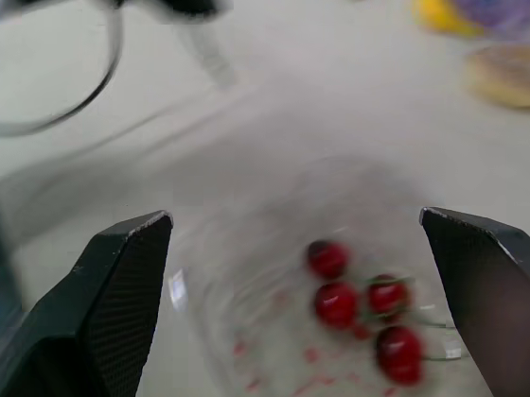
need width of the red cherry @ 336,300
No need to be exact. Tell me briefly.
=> About 26 mm across.
